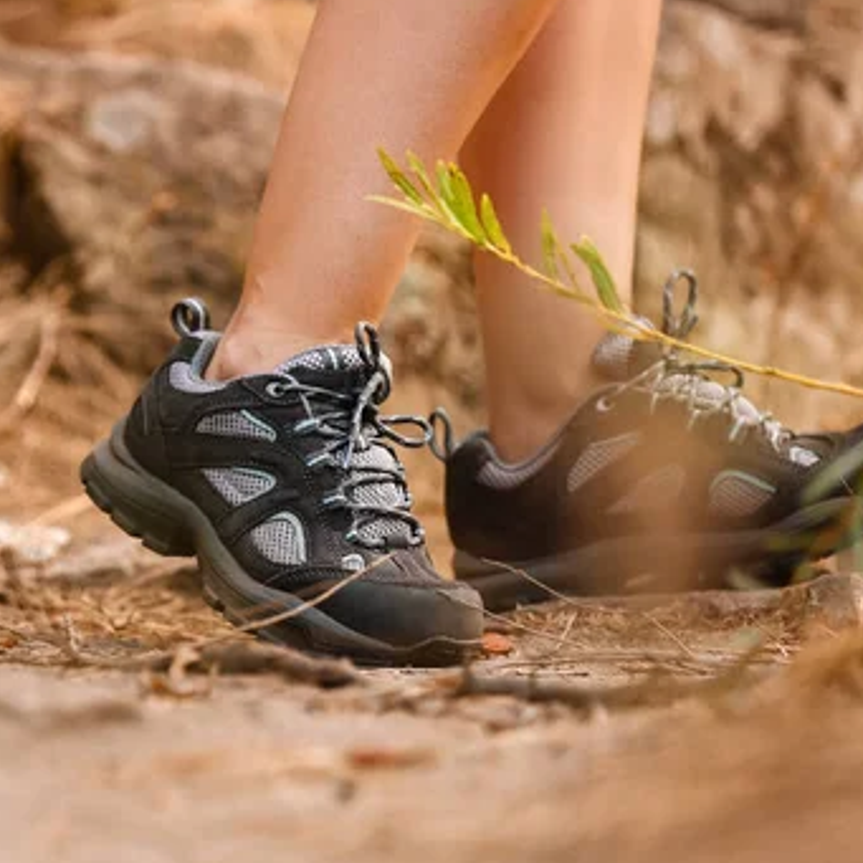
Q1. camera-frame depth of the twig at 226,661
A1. Its depth is about 110.8 centimeters.

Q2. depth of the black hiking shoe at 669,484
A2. Its depth is about 150.2 centimeters.

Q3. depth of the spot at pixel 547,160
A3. Its depth is about 150.1 centimeters.

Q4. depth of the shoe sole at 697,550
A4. Its depth is about 149.7 centimeters.

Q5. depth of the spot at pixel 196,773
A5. Its depth is about 92.8 centimeters.

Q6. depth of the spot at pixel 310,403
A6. Its depth is about 132.5 centimeters.

